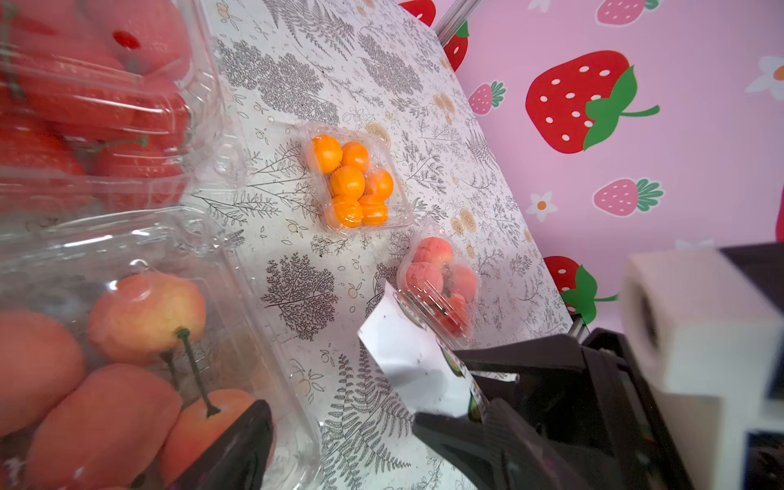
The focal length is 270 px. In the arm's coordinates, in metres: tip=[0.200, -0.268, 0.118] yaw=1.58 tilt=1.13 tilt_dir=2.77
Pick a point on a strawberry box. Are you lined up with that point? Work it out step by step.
Strawberry box: pixel (118, 116)
Spot straight below the gripper: (275, 416)
Offset right in the picture ≈ -0.113 m
Offset up in the picture ≈ 0.110 m
Picture right, in the arm's axes = (cos(yaw), sin(yaw)) = (cos(1.58), sin(1.58)) = (-0.009, 1.000)
Picture up, in the arm's axes = (-sin(yaw), cos(yaw)) = (-1.000, -0.009)
Move = offset right × picture right + offset up × picture up = -0.113 × (-0.009, 1.000) + 0.110 × (-1.000, -0.009) = (-0.109, -0.114) m
Goal = tip + move = (0.200, -0.268) + (-0.109, -0.114) = (0.091, -0.382) m
Distance to move = √((-0.109)² + (-0.114)²) = 0.158 m
Lined up (within 0.02 m)? 0.158 ≥ 0.02, so no
